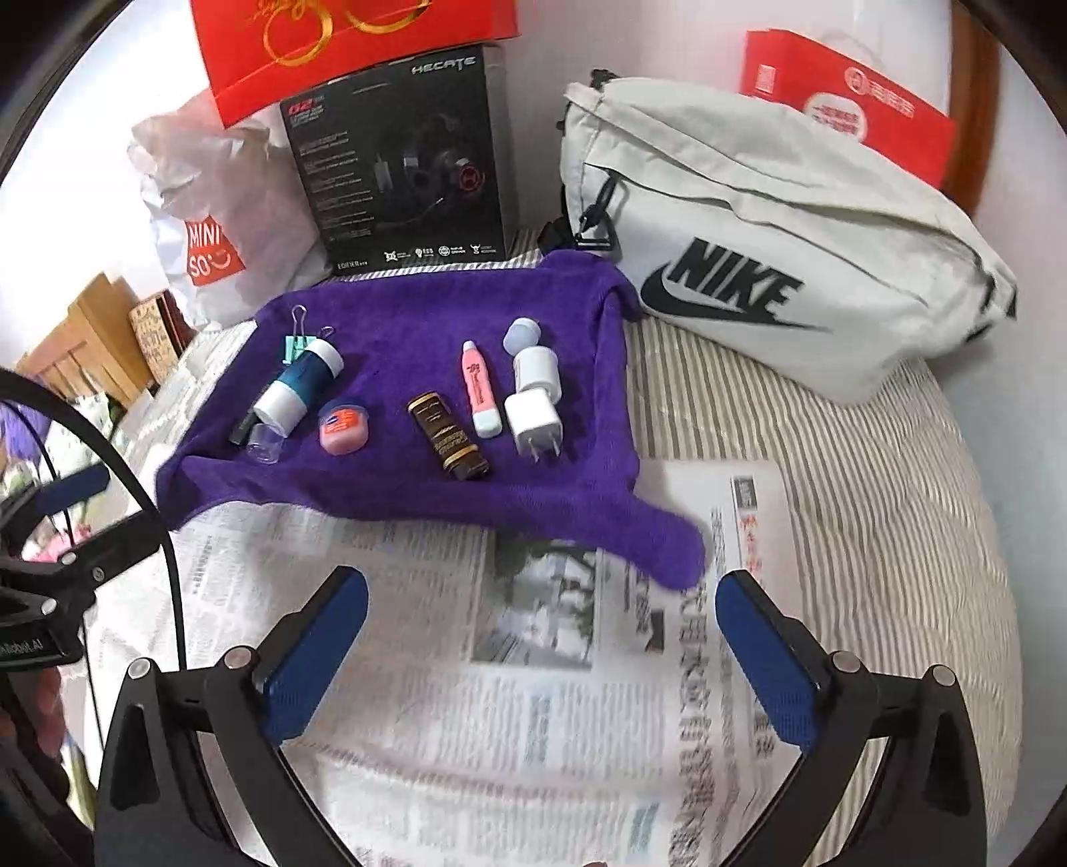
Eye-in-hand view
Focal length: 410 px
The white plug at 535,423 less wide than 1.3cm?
No

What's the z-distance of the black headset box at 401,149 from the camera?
28.7cm

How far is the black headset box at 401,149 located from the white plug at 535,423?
30.0cm

